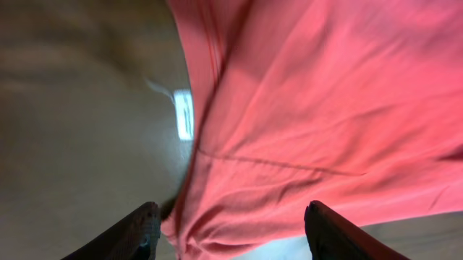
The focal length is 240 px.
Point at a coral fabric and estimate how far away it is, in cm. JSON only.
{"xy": [327, 76], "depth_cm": 15.9}
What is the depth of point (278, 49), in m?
0.15
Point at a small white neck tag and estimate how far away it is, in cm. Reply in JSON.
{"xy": [182, 94], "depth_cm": 14.8}
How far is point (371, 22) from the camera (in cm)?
14.9
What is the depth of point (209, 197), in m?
0.18
